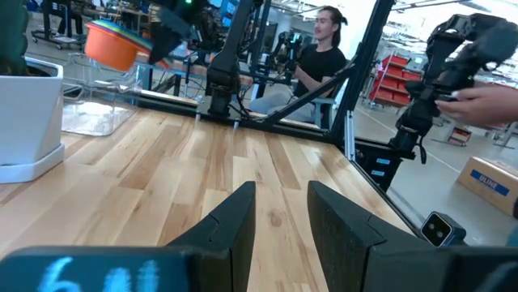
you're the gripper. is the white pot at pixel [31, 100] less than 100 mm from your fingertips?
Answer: Nope
